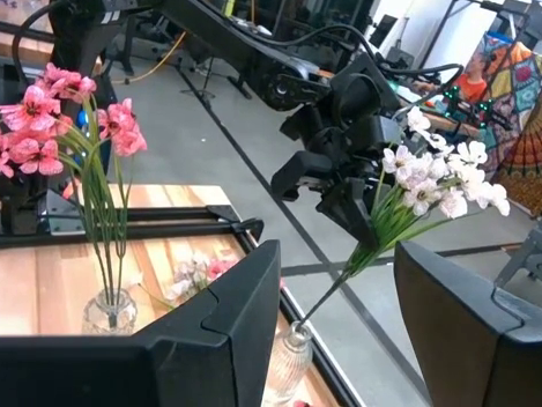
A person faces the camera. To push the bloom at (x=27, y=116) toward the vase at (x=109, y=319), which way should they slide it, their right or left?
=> Left
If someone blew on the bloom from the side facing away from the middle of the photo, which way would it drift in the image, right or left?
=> Right
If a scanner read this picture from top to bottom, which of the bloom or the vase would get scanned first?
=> The bloom
